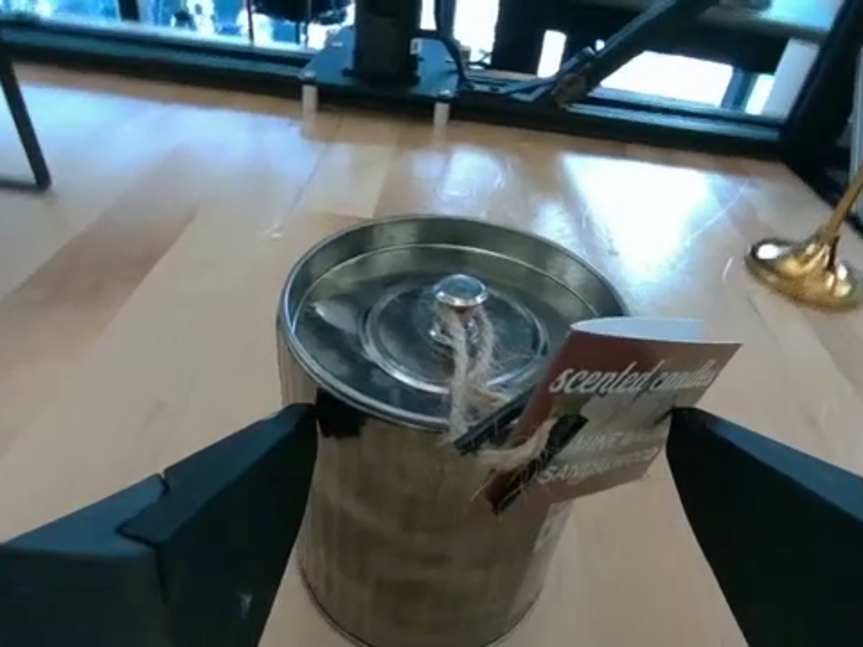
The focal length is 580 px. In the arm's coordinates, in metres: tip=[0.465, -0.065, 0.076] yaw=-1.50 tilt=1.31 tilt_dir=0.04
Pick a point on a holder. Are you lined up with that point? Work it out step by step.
Holder: pixel (441, 448)
Where the gripper would land if lowered vertically: (490, 430)
Gap right in the image: about -0.010 m
Gap up in the image: about -0.011 m
Image right, in the arm's axes = (cos(yaw), sin(yaw)) = (cos(-1.50), sin(-1.50)) = (0.071, -0.997)
Image up, in the arm's axes = (-sin(yaw), cos(yaw)) = (0.997, 0.071)
Move = gap right * image right + gap up * image up = -0.010 * (0.071, -0.997) + (-0.011) * (0.997, 0.071) = (-0.012, 0.009) m
Target = tip + move = (0.465, -0.065) + (-0.012, 0.009) = (0.453, -0.056) m
Distance to move = sqrt((-0.012)^2 + 0.009^2) = 0.015 m
Lined up (within 0.02 m)? 0.015 < 0.02, so yes
